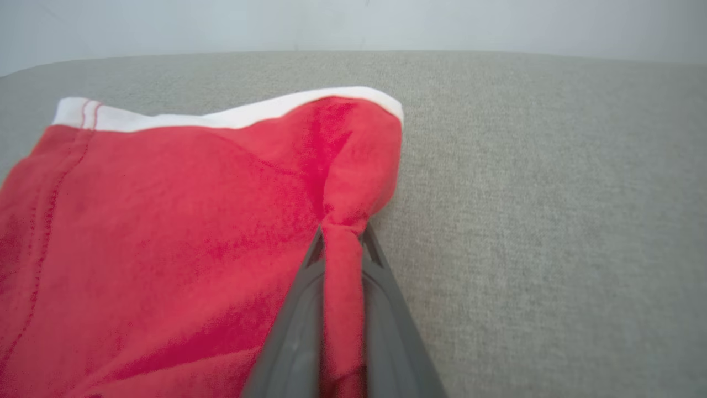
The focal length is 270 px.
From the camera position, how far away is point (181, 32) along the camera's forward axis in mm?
421

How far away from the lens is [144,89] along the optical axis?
0.247m

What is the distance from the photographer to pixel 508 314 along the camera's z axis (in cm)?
10.3

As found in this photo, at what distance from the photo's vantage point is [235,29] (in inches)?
15.80

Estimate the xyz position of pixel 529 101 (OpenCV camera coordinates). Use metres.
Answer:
(0.113, -0.075, 0.170)

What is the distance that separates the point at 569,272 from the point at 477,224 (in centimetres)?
4.0

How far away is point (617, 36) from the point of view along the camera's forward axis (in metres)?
0.312

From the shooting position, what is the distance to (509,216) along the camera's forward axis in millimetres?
125

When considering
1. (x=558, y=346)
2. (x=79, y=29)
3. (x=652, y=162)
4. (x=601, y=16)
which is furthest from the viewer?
(x=79, y=29)

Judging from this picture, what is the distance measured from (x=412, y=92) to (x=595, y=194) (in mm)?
126

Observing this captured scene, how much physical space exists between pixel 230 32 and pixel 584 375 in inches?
21.20

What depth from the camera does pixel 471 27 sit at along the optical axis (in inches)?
13.47

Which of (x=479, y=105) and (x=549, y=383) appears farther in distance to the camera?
(x=479, y=105)

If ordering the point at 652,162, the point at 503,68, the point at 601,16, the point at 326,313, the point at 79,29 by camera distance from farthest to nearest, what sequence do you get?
1. the point at 79,29
2. the point at 601,16
3. the point at 503,68
4. the point at 652,162
5. the point at 326,313

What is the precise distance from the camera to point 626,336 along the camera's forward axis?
0.307ft

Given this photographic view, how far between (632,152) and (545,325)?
0.113 metres

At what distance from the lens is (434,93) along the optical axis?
0.612 ft

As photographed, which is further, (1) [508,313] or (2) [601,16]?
(2) [601,16]

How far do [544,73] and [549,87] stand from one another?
0.063ft

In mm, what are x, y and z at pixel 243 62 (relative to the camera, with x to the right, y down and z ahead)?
(-107, -151, 257)

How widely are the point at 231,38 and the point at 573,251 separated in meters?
0.509

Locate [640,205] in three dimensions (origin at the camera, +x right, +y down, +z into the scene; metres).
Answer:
(0.133, -0.006, 0.120)

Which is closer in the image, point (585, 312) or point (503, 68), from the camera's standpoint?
point (585, 312)
